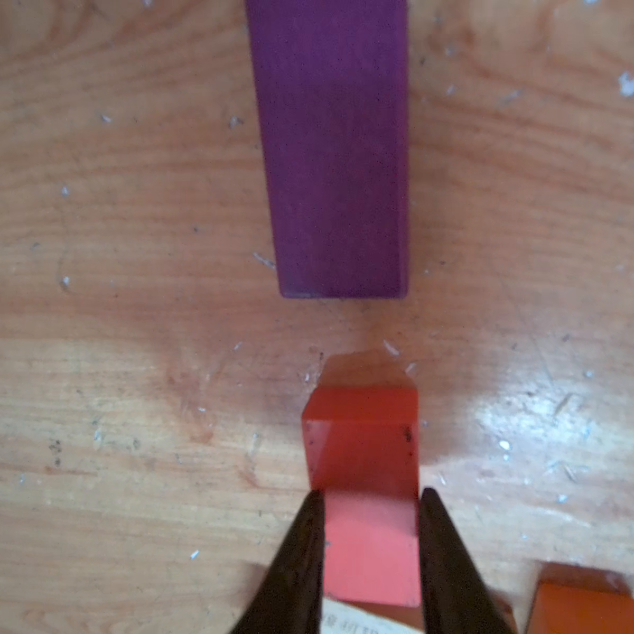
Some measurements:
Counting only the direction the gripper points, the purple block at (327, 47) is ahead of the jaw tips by 1.6 cm.
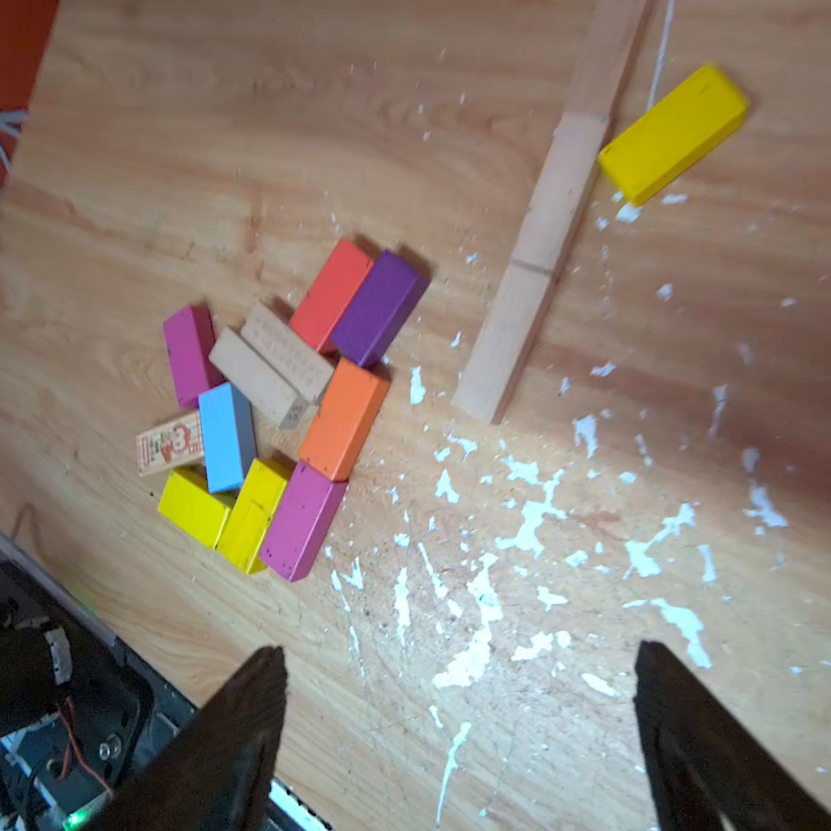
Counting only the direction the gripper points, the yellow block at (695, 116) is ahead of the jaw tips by 18.6 cm.
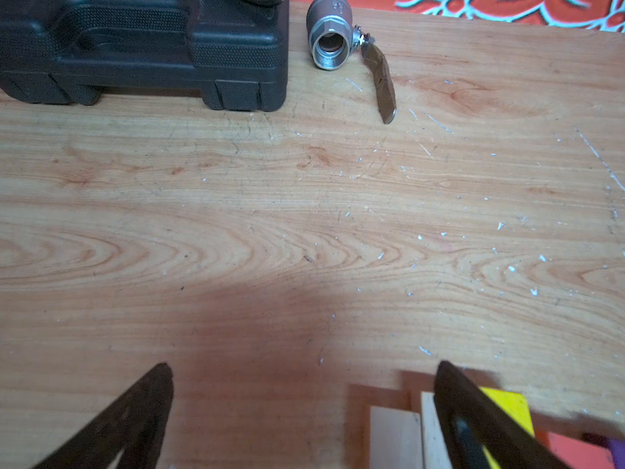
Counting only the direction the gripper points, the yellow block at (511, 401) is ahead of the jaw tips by 1.8 cm.
